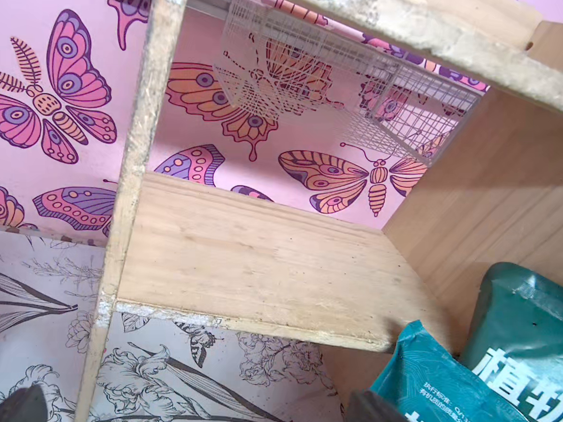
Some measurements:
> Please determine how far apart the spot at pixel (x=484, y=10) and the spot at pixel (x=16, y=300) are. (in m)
0.622 m.
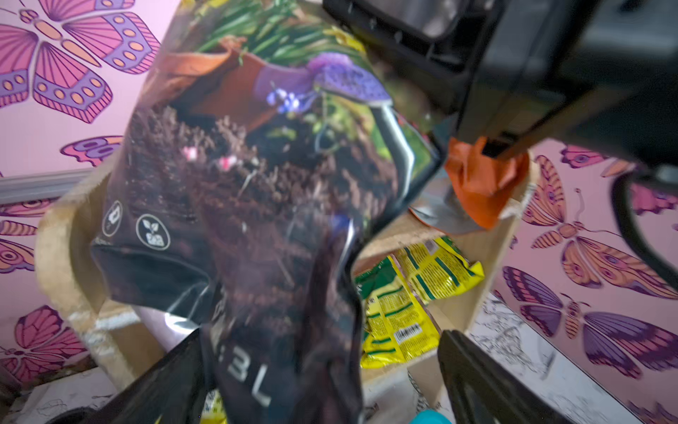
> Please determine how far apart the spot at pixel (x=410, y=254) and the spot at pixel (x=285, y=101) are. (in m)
0.367 m.
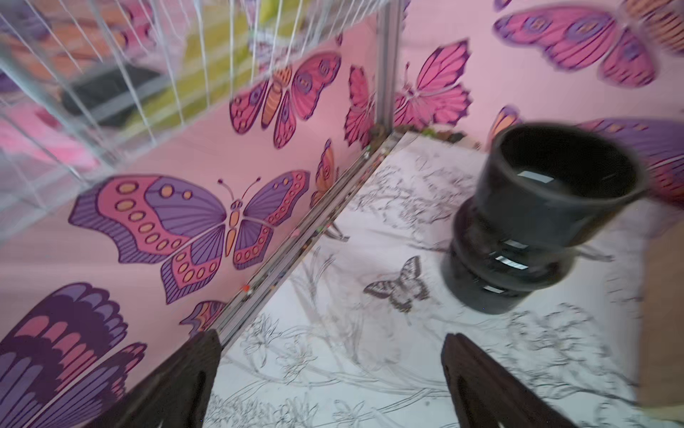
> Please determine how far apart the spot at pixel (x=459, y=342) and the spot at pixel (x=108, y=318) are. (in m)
0.329 m.
